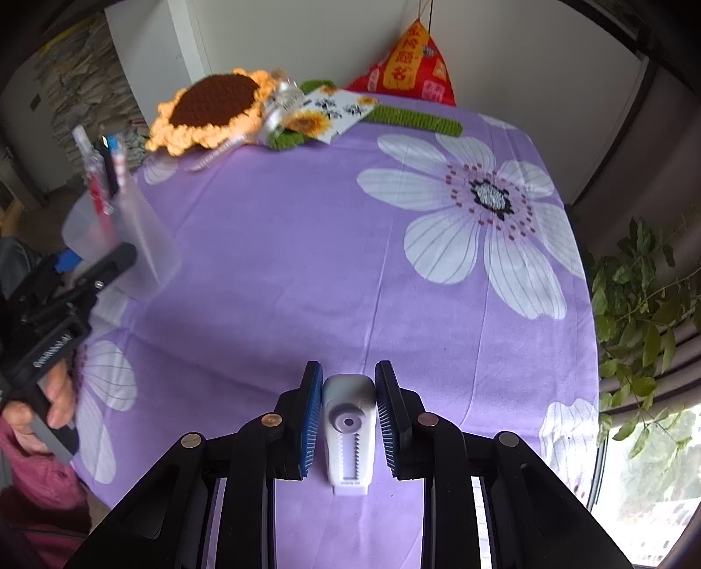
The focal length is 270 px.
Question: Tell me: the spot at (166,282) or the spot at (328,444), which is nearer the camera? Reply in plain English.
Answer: Closer: the spot at (328,444)

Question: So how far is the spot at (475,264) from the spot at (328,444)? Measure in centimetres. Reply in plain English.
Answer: roughly 17.0 centimetres

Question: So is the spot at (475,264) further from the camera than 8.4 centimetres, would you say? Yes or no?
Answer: yes

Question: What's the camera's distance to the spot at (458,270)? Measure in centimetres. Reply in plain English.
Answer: I'd say 19.8 centimetres.

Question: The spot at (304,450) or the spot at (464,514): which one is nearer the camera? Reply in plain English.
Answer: the spot at (464,514)

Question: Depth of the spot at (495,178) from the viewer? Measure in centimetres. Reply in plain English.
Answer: 24.6 centimetres.

